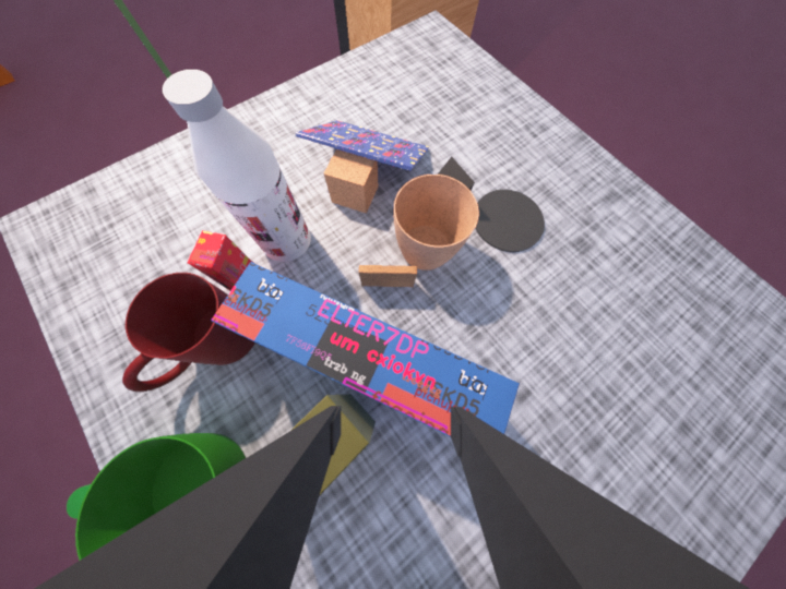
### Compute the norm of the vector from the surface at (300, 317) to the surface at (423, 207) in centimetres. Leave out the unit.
20

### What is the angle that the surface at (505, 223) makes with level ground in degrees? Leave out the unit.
0

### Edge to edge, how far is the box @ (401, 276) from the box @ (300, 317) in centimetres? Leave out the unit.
5

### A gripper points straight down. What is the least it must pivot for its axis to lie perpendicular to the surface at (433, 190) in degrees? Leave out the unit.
86

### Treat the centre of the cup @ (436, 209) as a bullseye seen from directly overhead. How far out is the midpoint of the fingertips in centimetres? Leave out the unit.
19

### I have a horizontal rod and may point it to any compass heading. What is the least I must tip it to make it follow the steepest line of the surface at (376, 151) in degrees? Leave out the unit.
32

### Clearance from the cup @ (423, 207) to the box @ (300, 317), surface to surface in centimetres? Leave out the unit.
9

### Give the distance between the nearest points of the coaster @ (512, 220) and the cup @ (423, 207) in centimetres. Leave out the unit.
4

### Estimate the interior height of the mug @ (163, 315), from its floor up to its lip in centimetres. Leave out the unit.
9

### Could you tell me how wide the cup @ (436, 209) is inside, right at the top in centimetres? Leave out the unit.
8

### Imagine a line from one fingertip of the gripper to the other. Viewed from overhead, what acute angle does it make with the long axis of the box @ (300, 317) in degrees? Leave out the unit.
24

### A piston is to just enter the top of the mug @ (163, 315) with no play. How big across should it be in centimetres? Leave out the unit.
7

